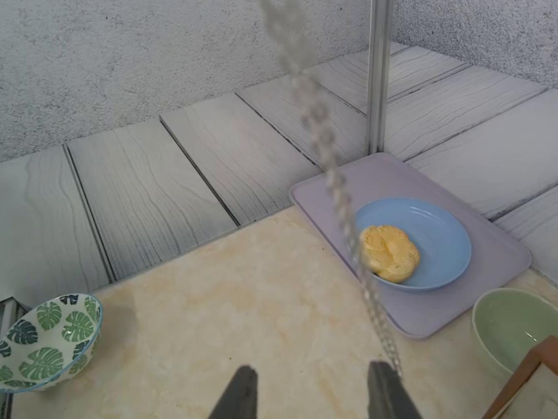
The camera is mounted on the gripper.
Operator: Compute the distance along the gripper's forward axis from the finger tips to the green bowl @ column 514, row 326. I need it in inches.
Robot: 9.3 in
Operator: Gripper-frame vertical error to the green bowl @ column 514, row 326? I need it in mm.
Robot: 253 mm down
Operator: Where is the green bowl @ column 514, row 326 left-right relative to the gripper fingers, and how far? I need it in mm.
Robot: 255 mm right
